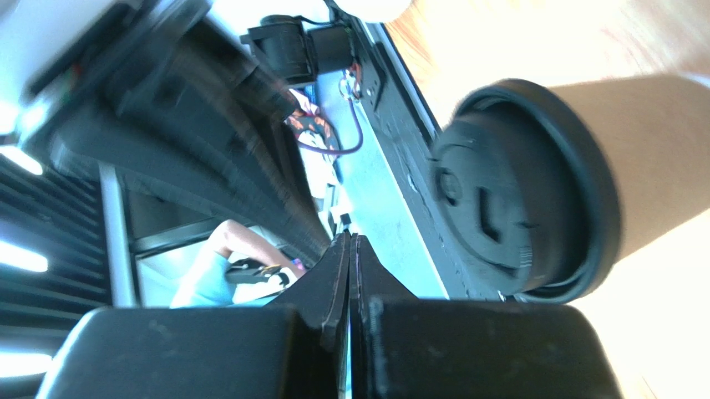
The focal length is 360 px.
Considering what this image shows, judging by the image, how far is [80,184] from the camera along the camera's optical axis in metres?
3.827

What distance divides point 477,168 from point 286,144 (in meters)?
0.094

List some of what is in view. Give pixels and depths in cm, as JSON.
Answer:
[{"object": "cup", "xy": [533, 187], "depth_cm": 11.3}]

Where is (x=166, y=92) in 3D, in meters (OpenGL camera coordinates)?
(-0.059, 0.034, -0.114)

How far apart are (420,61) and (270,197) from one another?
27.1cm

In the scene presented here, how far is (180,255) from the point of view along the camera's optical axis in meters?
4.150

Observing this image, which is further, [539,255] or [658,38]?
[658,38]

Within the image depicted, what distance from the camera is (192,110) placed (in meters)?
0.122

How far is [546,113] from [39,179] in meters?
4.327

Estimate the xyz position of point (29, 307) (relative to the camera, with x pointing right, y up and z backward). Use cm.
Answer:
(-246.1, -84.1, -271.5)

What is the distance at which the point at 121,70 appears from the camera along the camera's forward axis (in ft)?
0.354

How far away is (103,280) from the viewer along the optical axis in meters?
3.666

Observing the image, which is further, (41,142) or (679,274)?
(679,274)

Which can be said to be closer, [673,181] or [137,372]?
[137,372]

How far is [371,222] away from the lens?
71.5 cm

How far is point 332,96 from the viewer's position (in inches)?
28.93

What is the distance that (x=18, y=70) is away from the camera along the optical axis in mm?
111

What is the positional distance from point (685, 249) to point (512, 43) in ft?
0.508
